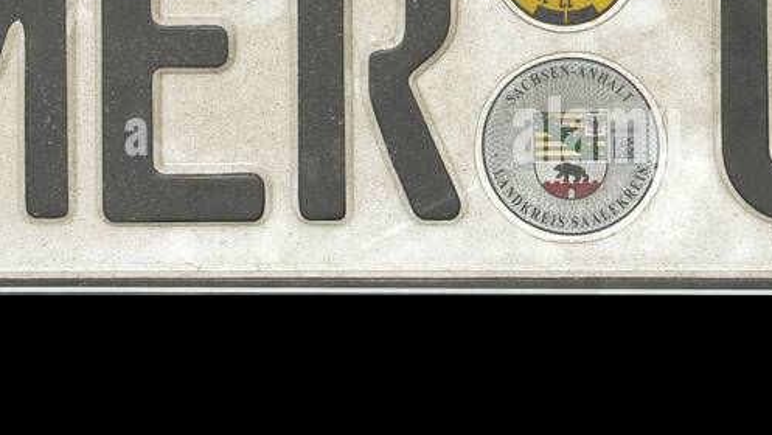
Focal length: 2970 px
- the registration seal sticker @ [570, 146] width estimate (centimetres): 4.8
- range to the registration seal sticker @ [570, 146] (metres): 0.771
